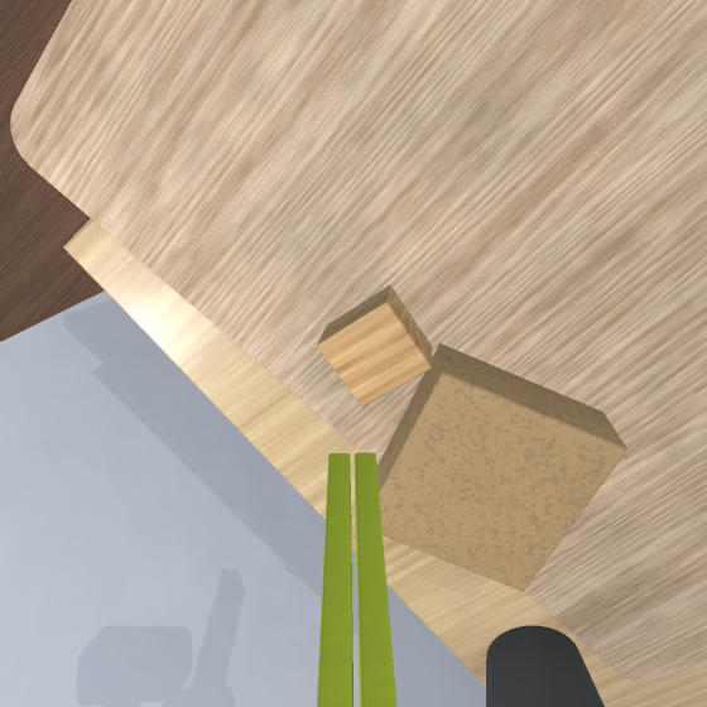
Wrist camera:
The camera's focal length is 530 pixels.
(1) From the camera's point of view, is the point at [567, 650] or the box at [491, 469] farther away?
Solution: The point at [567, 650].
(2) How far away does the block at [376, 347] sit from the point where this was shot?
Solution: Roughly 22.3 centimetres.
(3) From this vantage point, how far off is the point at [451, 115]?
Solution: Roughly 21.2 centimetres.
(4) How far is the block at [376, 347] to the box at [491, 469]?
Solution: Roughly 7.3 centimetres.
(5) I'd like the distance from the camera to the point at [606, 76].
Solution: Roughly 20.1 centimetres.
